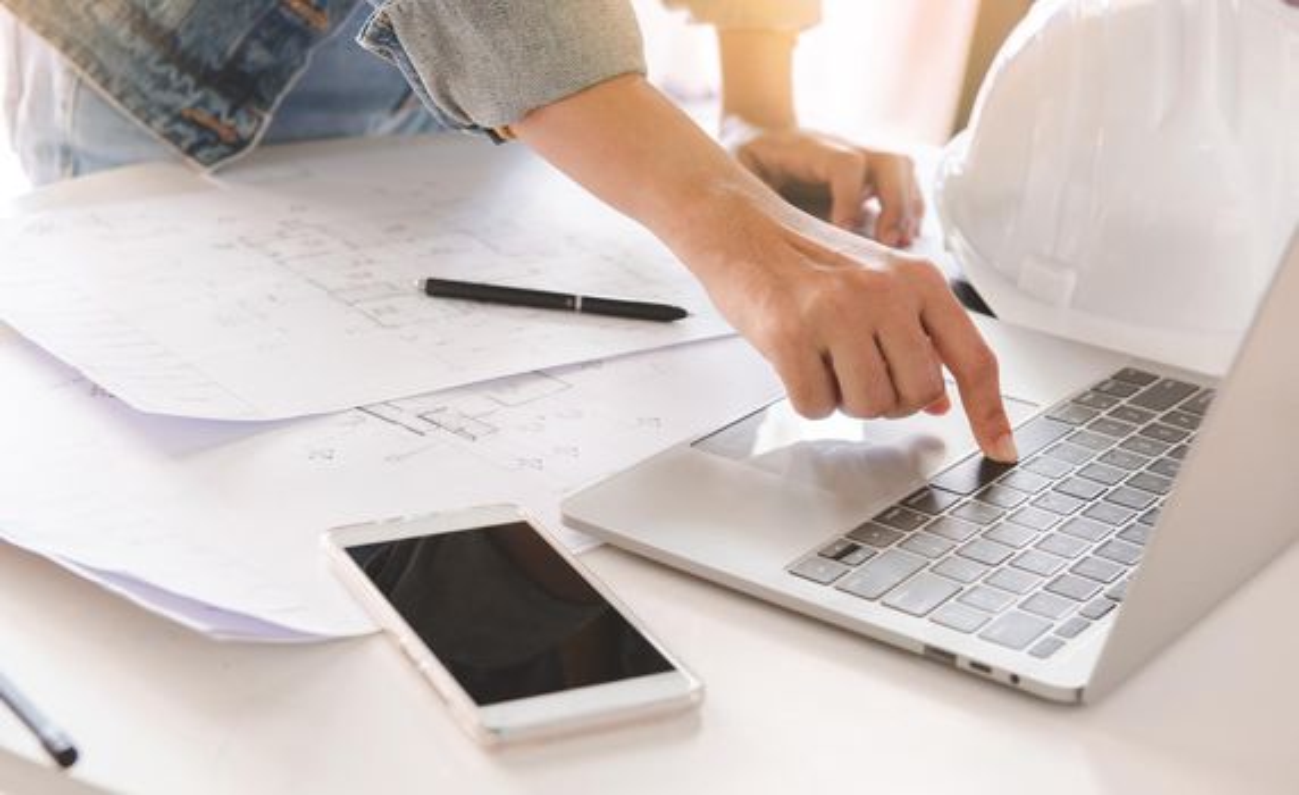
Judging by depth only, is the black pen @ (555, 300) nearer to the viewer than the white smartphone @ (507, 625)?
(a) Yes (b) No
b
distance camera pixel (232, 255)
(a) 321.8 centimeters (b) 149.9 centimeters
b
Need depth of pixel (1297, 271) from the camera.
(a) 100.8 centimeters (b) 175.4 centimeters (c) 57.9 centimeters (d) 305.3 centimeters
a
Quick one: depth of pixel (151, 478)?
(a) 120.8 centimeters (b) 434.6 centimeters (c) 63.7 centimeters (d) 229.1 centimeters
a
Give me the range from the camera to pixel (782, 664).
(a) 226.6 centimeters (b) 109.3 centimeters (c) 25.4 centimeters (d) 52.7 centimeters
b
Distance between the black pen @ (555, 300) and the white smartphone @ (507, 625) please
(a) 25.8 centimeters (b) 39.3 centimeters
b
